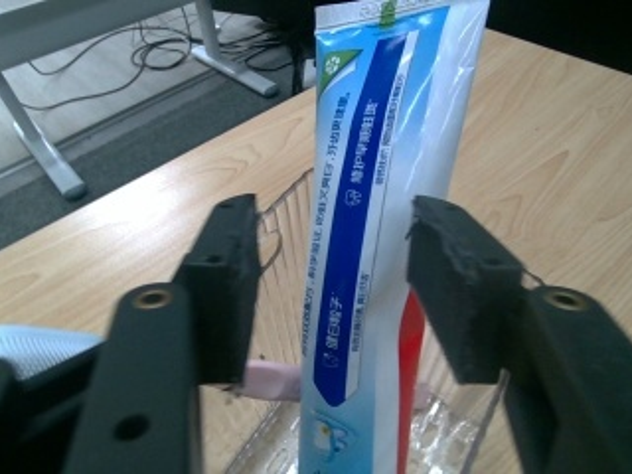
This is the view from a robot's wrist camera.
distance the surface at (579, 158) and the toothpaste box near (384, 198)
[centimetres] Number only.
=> 28.4
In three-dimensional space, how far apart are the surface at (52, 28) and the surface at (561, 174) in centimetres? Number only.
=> 139.8
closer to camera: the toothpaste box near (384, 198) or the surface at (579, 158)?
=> toothpaste box near (384, 198)
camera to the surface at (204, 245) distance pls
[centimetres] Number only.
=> 8.6
